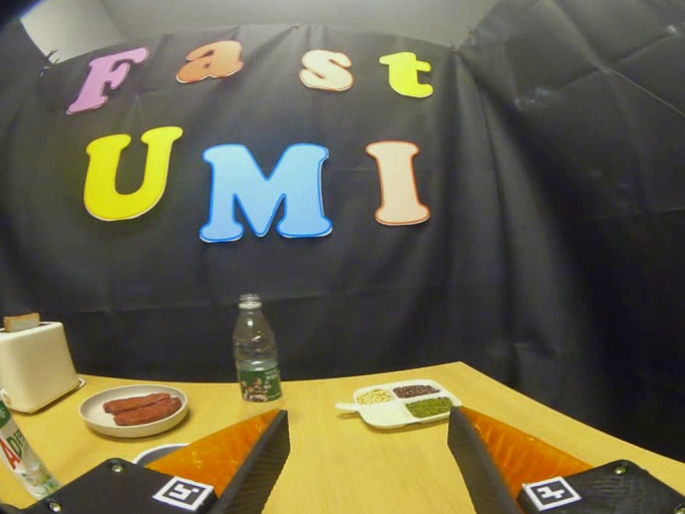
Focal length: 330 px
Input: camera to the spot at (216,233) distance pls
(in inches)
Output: Depth: 32.0 inches.
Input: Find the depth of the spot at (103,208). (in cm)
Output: It's roughly 74.4 centimetres from the lens.
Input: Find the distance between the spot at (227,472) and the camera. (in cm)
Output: It's 8.1 centimetres away.
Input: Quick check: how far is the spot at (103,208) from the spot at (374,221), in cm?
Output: About 78.7 centimetres apart.
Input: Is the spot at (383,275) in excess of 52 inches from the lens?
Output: No.
